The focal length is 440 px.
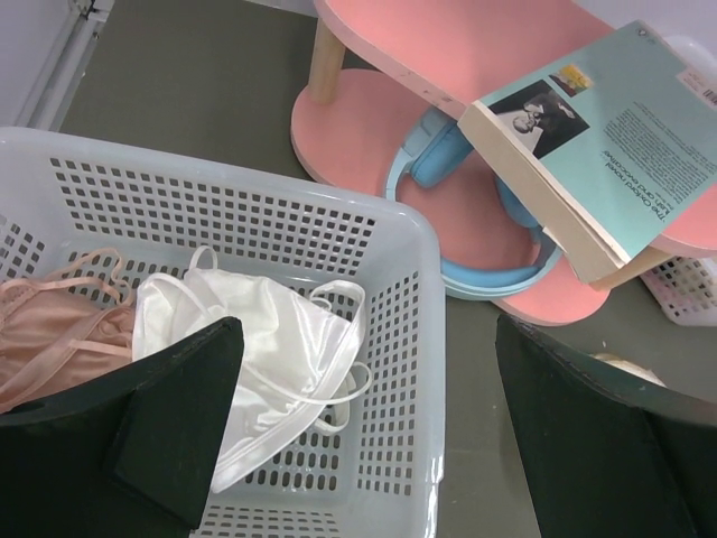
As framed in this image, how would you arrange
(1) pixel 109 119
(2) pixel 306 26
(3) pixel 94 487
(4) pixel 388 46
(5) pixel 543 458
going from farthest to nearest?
(2) pixel 306 26, (1) pixel 109 119, (4) pixel 388 46, (5) pixel 543 458, (3) pixel 94 487

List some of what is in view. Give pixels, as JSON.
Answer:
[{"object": "white mesh basket", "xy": [225, 214]}]

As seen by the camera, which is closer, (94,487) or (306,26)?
(94,487)

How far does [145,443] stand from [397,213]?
285mm

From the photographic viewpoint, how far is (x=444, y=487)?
14.79 inches

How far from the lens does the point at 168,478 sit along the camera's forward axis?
0.095 meters

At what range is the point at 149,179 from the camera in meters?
0.332

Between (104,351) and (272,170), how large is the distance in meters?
0.237

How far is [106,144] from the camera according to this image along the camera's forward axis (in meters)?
0.316

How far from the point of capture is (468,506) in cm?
37.4

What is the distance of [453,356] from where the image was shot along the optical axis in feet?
1.395

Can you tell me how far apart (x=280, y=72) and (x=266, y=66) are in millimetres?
18

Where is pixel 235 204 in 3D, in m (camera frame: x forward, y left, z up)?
(0.350, 0.103, 0.052)

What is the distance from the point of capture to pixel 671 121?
0.295 m

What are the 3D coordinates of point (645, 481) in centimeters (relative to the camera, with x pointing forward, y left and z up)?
(6.8, -4.4, -3.3)

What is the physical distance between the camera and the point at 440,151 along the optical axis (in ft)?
1.282

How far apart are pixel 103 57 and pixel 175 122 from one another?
0.376ft

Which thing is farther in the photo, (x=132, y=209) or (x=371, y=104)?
(x=371, y=104)
